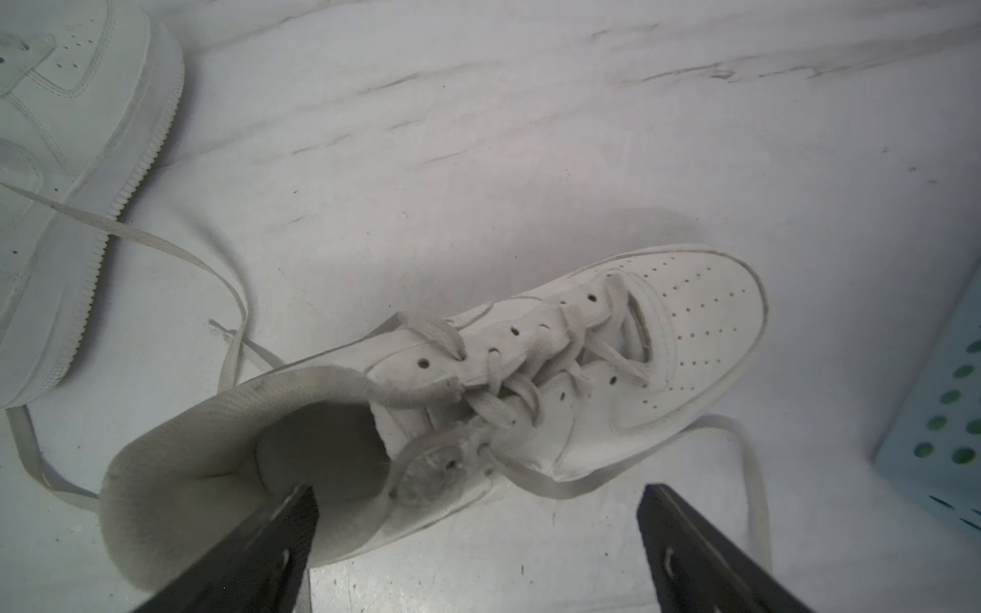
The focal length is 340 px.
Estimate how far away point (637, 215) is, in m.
0.228
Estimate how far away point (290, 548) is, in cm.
8.4
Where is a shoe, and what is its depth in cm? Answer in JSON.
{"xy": [539, 390], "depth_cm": 13.4}
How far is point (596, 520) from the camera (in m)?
0.197
